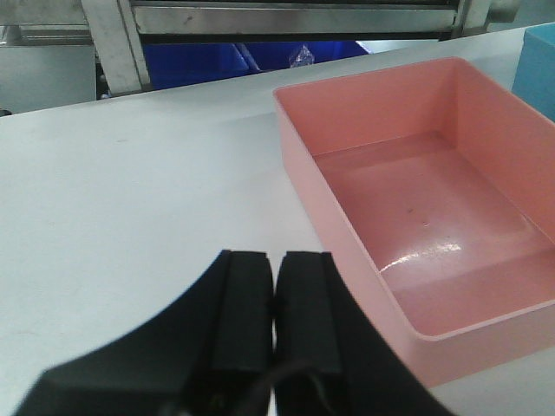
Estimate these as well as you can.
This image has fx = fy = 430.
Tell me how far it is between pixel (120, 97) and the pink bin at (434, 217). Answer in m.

0.447

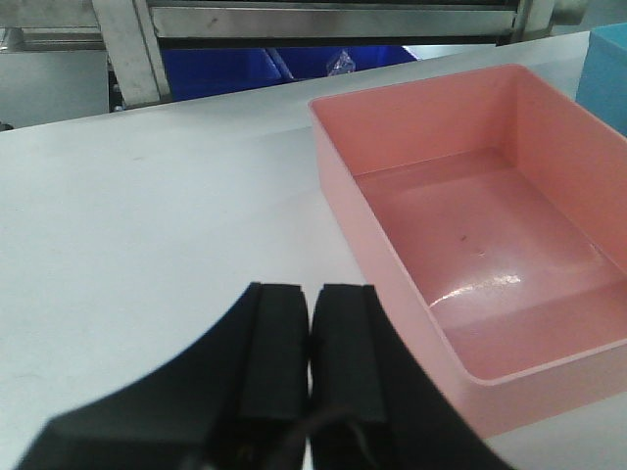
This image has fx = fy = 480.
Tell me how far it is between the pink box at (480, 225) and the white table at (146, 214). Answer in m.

0.317

